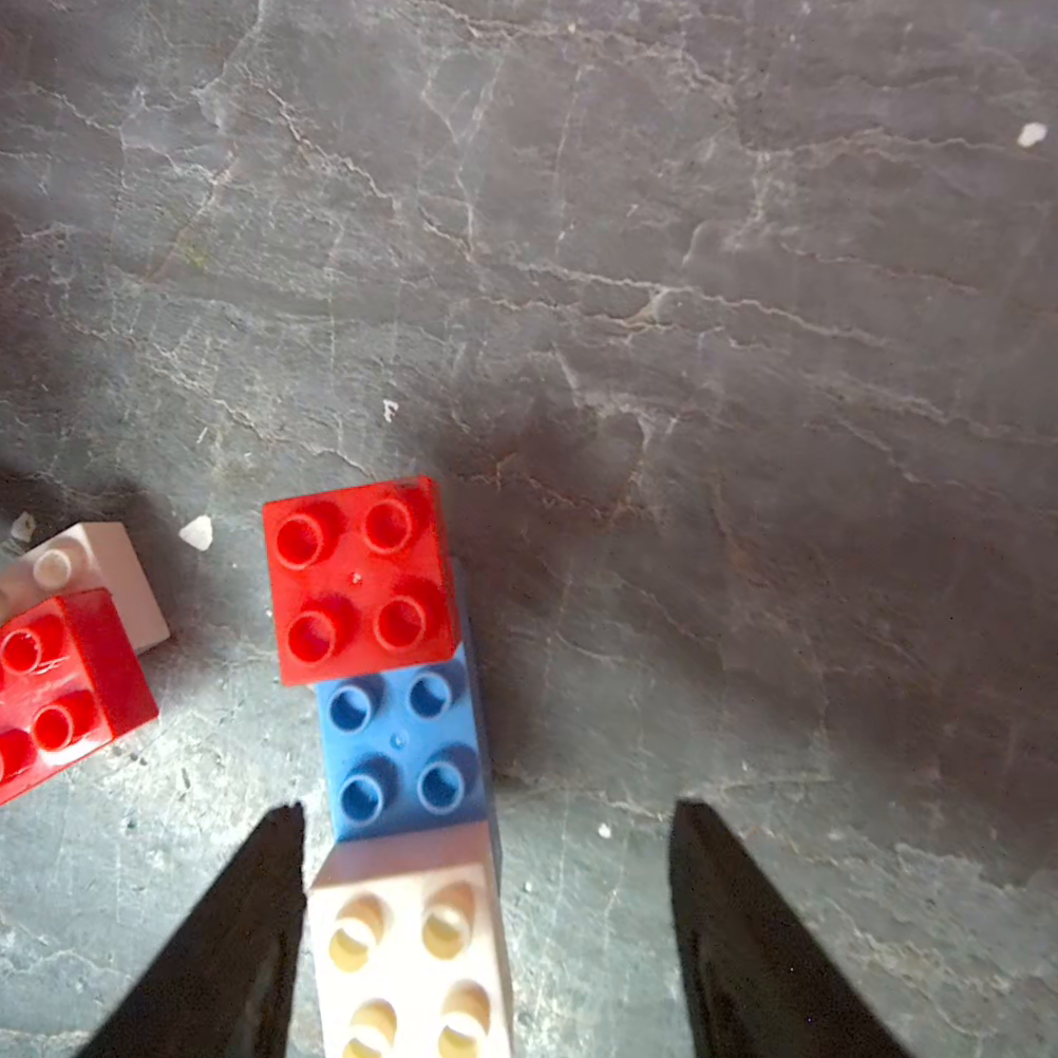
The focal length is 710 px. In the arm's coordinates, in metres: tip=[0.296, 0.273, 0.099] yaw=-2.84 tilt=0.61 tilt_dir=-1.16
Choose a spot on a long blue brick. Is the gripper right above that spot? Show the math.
Long blue brick: pixel (403, 743)
Going straight down, the gripper lands at: (507, 718)
Error right in the image ≈ -0.020 m
Error up in the image ≈ 0.002 m
Image right, in the arm's axes = (cos(yaw), sin(yaw)) = (cos(-2.84), sin(-2.84)) = (-0.955, -0.297)
Image up, in the arm's axes = (-sin(yaw), cos(yaw)) = (0.297, -0.955)
Move = error right × image right + error up × image up = -0.020 × (-0.955, -0.297) + 0.002 × (0.297, -0.955) = (0.020, 0.004) m
Target = tip + move = (0.296, 0.273) + (0.020, 0.004) = (0.316, 0.277) m
Distance to move = √(0.020² + 0.004²) = 0.02040 m
Lined up (within 0.02 m)? 0.02040 ≥ 0.02, so no
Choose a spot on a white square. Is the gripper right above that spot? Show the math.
White square: pixel (415, 963)
Going straight down, the gripper lands at: (507, 718)
Error right in the image ≈ -0.014 m
Error up in the image ≈ -0.027 m
Image right, in the arm's axes = (cos(yaw), sin(yaw)) = (cos(-2.84), sin(-2.84)) = (-0.955, -0.297)
Image up, in the arm's axes = (-sin(yaw), cos(yaw)) = (0.297, -0.955)
Move = error right × image right + error up × image up = -0.014 × (-0.955, -0.297) + (-0.027) × (0.297, -0.955) = (0.005, 0.030) m
Target = tip + move = (0.296, 0.273) + (0.005, 0.030) = (0.301, 0.303) m
Distance to move = √(0.005² + 0.030²) = 0.030 m
Lined up (within 0.02 m)? 0.030 ≥ 0.02, so no
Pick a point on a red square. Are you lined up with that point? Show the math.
Red square: pixel (359, 581)
Going straight down, the gripper lands at: (507, 718)
Error right in the image ≈ -0.024 m
Error up in the image ≈ 0.033 m
Image right, in the arm's axes = (cos(yaw), sin(yaw)) = (cos(-2.84), sin(-2.84)) = (-0.955, -0.297)
Image up, in the arm's axes = (-sin(yaw), cos(yaw)) = (0.297, -0.955)
Move = error right × image right + error up × image up = -0.024 × (-0.955, -0.297) + 0.033 × (0.297, -0.955) = (0.033, -0.024) m
Target = tip + move = (0.296, 0.273) + (0.033, -0.024) = (0.329, 0.249) m
Distance to move = √(0.033² + (-0.024)²) = 0.041 m
Lined up (within 0.02 m)? 0.041 ≥ 0.02, so no
